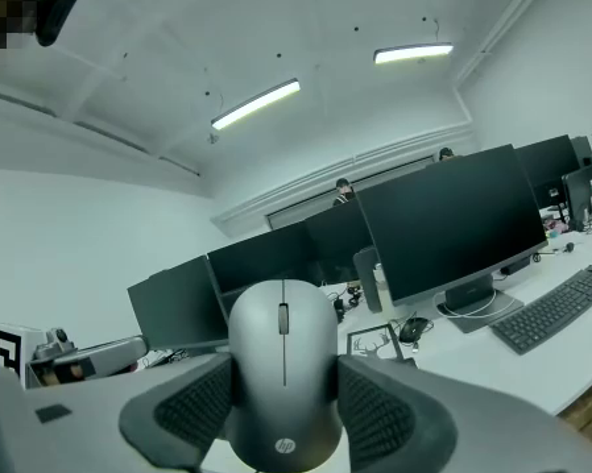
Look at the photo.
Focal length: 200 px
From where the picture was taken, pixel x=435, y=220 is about 0.461 meters away.
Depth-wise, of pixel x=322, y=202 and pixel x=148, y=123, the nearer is pixel x=148, y=123.
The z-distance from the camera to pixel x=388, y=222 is 0.494 meters.
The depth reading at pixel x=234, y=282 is 0.953 meters.
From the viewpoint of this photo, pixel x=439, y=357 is 0.364 meters away.
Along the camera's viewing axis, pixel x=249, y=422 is 0.070 meters out.
